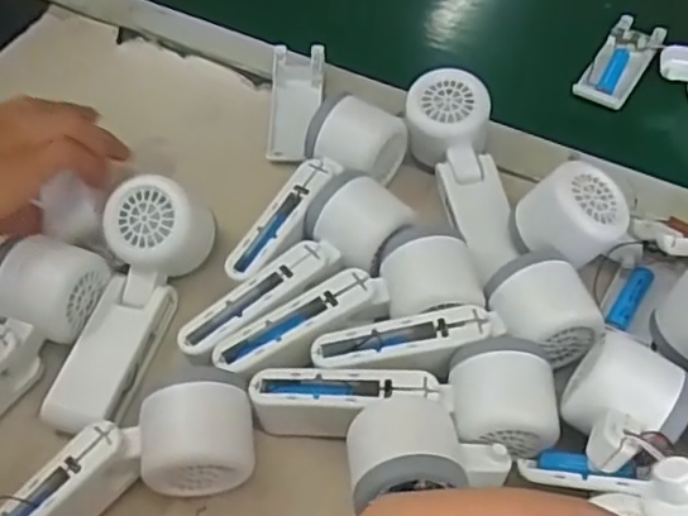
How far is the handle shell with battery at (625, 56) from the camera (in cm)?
60.4
